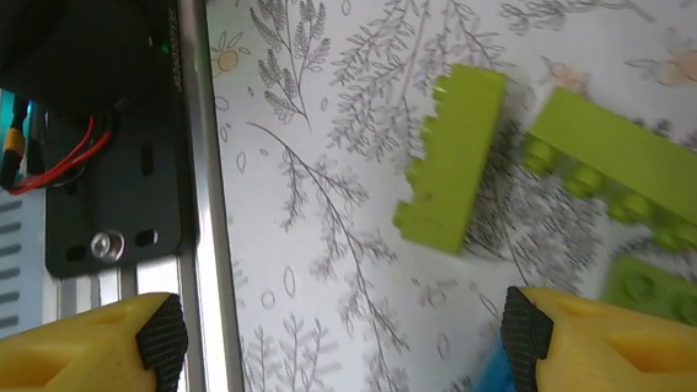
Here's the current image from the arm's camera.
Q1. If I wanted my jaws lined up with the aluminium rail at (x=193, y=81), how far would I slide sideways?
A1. To line the gripper up with the aluminium rail at (x=193, y=81), it needs to move 6.9 cm left.

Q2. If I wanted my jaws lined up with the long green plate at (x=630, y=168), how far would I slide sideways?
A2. To line the gripper up with the long green plate at (x=630, y=168), it needs to move 8.9 cm right.

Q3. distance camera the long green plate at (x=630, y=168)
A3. From where the picture was taken, the long green plate at (x=630, y=168) is about 14.5 cm away.

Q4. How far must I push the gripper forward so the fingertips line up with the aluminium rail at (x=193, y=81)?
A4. Along the gripper's pointing direction, the aluminium rail at (x=193, y=81) lies ahead of the fingertips by 15.0 cm.

